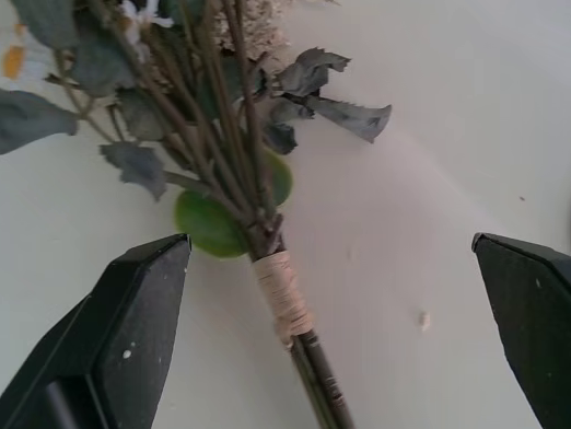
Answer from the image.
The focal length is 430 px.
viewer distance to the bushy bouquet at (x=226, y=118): 14.6 cm
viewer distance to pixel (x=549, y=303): 7.2 cm
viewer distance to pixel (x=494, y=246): 9.1 cm
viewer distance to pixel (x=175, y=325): 9.0 cm
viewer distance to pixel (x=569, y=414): 6.8 cm
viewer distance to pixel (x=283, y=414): 15.4 cm
